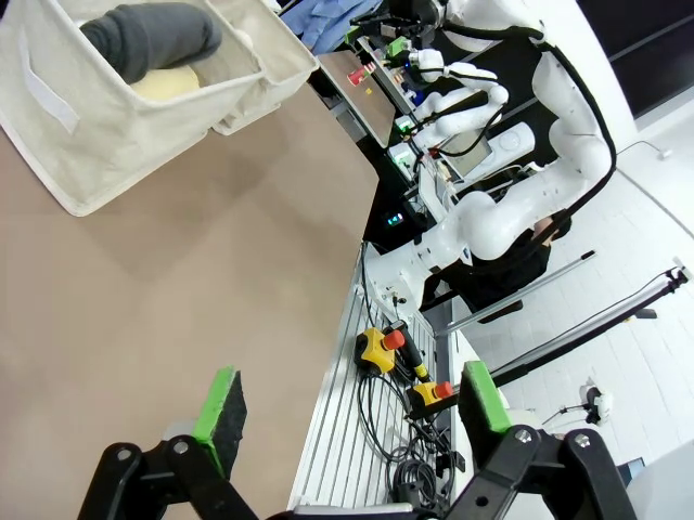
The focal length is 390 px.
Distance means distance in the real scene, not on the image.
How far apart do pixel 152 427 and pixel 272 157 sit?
19.57 inches

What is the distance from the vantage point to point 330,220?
0.72m

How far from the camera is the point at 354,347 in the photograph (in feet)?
2.79

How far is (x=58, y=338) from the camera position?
9.44 inches

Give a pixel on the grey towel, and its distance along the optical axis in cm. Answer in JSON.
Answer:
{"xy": [152, 35], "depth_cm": 28.8}

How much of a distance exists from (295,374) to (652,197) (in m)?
3.47

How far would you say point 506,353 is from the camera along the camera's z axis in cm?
258.3

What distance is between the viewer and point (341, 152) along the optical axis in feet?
3.13

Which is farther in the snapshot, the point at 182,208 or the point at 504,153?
the point at 504,153

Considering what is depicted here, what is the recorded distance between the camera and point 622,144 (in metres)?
3.44

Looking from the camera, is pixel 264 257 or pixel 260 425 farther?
pixel 264 257

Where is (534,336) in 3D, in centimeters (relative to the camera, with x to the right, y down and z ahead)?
(132.8, 49.1, 253.0)

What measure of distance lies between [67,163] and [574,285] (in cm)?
304.2

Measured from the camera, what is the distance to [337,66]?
2.04m

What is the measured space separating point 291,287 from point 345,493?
38.2 cm

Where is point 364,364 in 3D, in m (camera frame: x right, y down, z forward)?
(0.041, 0.213, 0.838)

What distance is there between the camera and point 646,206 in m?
2.57

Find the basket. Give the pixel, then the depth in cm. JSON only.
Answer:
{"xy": [76, 119], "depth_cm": 24.3}

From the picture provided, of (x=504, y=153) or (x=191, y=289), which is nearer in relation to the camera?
(x=191, y=289)
